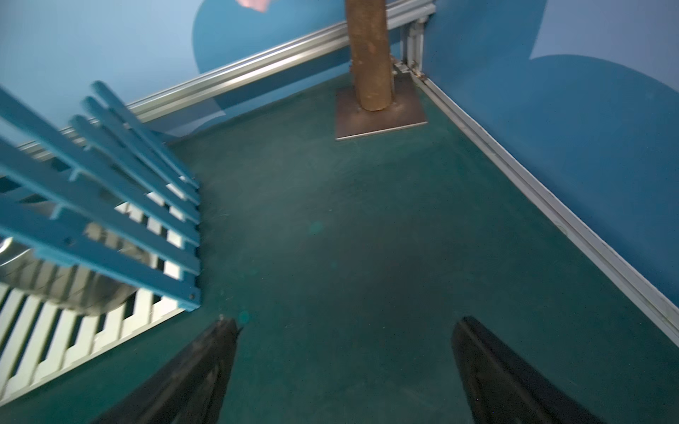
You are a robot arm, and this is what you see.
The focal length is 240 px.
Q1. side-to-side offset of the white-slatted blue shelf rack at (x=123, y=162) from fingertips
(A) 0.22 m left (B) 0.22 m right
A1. (A) 0.22 m left

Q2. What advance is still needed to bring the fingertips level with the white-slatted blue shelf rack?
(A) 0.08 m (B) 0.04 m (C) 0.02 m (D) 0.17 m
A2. (D) 0.17 m

